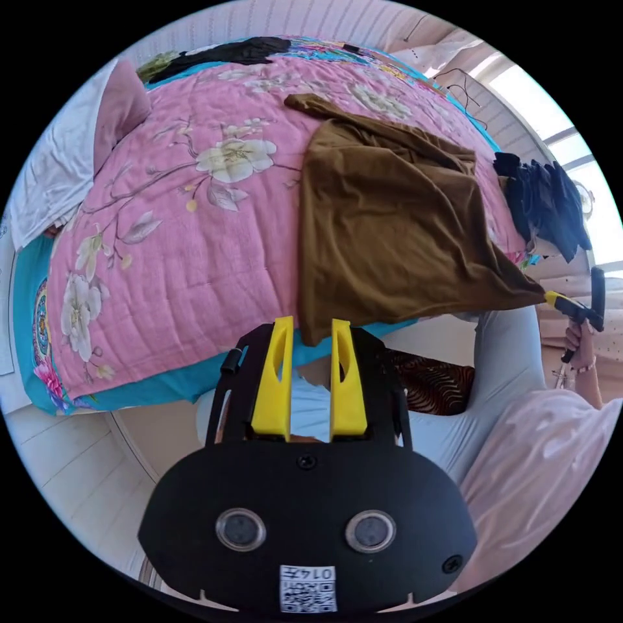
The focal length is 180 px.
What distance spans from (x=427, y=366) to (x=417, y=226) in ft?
1.230

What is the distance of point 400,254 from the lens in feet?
0.683

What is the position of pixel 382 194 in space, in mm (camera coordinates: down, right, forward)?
(-167, 94, 204)

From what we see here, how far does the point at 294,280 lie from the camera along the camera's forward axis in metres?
0.196

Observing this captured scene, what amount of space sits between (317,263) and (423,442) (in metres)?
0.295

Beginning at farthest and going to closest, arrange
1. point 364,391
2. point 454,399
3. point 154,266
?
point 454,399, point 154,266, point 364,391

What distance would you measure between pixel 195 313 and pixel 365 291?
19.0 cm

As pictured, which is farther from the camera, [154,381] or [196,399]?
[196,399]

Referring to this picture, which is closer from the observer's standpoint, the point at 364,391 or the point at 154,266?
the point at 364,391

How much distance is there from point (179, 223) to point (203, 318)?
11.8 cm

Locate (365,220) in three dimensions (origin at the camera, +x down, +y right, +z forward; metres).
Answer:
(-0.121, 0.065, 0.203)

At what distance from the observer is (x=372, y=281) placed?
0.667 ft

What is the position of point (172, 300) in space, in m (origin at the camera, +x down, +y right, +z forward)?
(-0.019, -0.153, 0.164)

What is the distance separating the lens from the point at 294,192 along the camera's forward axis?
0.189 m

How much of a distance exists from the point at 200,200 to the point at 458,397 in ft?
1.883

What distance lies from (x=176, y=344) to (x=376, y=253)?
0.256 metres

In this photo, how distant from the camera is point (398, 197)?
0.209 metres

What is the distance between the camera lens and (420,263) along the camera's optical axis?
0.704 feet

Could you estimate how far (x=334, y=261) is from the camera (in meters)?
0.191

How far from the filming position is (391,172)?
19.4 cm

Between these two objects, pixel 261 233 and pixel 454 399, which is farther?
pixel 454 399

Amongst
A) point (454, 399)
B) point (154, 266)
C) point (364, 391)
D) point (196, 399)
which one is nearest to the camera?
point (364, 391)

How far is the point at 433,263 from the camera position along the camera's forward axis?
0.718 ft
